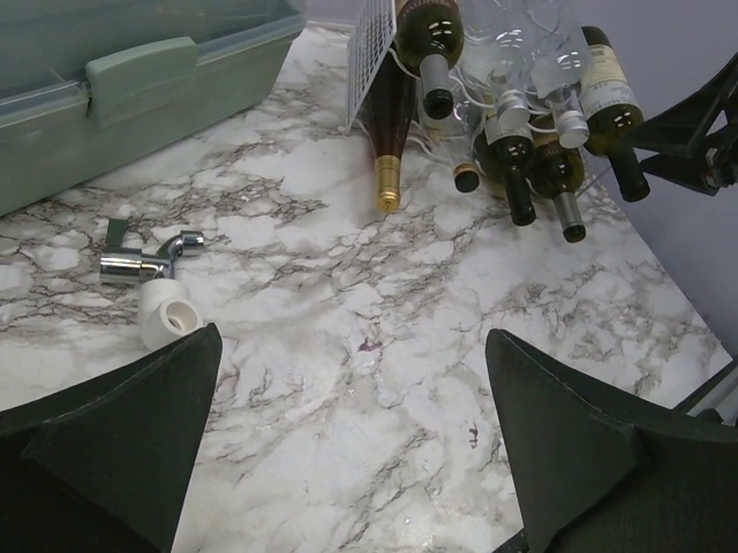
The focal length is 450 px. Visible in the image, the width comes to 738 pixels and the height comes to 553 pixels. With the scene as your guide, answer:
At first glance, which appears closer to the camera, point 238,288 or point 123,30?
point 123,30

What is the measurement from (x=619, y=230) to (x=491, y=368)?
0.717m

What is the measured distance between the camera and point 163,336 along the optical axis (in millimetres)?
323

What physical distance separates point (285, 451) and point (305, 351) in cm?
8.8

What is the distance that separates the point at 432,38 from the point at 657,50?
50.4 centimetres

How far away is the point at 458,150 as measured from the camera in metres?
0.560

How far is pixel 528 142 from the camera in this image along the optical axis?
0.614m

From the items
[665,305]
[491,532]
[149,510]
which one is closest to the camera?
[149,510]

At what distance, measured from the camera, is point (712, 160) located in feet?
1.454

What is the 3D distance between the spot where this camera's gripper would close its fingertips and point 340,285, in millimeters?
316

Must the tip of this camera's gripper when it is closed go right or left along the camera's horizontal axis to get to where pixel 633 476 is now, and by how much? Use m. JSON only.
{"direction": "right", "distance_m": 0.046}

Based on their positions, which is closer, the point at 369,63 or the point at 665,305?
the point at 369,63

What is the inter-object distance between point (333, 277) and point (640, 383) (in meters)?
0.424

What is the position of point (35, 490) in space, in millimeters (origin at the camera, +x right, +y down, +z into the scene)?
(-51, 31, 67)

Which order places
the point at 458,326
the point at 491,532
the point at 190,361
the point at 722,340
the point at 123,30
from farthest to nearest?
the point at 722,340 → the point at 458,326 → the point at 491,532 → the point at 123,30 → the point at 190,361

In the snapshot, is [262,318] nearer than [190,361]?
No

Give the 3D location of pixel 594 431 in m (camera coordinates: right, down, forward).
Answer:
(0.039, 0.027, 0.080)

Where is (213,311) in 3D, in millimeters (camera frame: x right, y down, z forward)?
(-139, 26, 394)

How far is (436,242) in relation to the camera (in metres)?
0.553

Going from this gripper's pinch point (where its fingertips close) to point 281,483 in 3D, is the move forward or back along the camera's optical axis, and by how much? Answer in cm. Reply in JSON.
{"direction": "forward", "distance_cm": 19.9}

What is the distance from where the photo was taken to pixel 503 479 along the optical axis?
16.84 inches

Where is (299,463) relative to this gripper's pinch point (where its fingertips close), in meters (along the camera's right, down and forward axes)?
(-0.052, 0.127, 0.211)

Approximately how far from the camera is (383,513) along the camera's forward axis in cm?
36.8

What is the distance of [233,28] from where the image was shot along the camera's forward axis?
40.5 centimetres

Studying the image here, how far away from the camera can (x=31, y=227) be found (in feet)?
1.202

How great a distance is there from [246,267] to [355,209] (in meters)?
0.157

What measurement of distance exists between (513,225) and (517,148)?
0.343 ft
